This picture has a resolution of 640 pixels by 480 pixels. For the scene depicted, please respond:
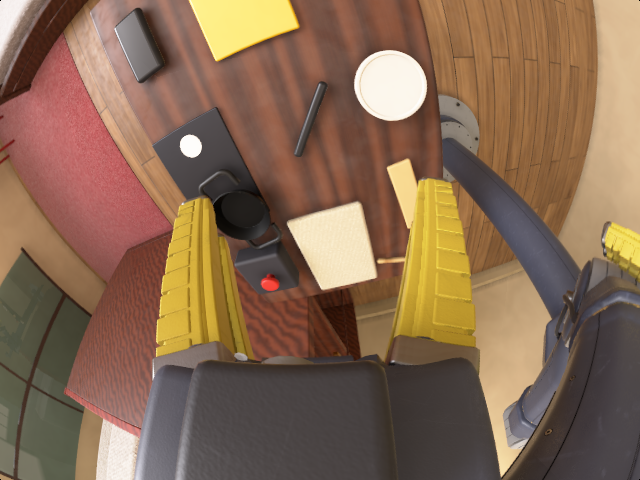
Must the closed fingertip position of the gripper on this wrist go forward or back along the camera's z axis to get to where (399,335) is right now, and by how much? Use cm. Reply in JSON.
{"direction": "back", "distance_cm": 8.8}

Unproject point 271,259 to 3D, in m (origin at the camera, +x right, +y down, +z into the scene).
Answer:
(-0.098, 0.039, 0.478)

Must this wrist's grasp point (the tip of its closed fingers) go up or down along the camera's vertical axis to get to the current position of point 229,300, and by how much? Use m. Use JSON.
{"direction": "down", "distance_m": 0.046}

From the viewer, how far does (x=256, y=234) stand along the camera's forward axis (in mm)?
460

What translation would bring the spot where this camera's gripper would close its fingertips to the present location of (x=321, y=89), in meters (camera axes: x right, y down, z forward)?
(0.005, -0.198, 0.151)

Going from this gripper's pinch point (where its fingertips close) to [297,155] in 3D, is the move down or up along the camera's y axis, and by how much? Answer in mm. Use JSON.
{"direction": "up", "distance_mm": 119}

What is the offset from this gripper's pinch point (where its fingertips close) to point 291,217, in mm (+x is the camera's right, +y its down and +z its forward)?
(-53, -28, 325)

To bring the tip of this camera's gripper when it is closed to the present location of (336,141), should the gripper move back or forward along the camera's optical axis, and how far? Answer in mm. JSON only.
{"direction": "forward", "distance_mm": 222}

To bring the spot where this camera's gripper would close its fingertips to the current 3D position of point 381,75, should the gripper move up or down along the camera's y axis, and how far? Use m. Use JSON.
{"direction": "up", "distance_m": 0.204}

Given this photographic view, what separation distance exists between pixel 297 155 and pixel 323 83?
0.123 meters

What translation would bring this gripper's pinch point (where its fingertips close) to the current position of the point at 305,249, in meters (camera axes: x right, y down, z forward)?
(-0.028, 0.037, 0.367)

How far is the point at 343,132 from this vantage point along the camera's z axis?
35.7 cm

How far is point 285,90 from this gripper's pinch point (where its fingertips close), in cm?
26.5

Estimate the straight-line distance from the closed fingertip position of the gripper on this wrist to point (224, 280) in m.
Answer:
0.066

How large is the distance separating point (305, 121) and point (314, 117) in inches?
0.59

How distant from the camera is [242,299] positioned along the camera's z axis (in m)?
0.831

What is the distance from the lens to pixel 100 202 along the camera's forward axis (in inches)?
49.29

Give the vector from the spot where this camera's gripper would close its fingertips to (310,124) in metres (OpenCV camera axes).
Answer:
(-0.011, -0.157, 0.188)

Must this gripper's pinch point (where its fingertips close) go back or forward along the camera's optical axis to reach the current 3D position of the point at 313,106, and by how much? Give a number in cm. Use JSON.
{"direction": "forward", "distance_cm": 16.9}
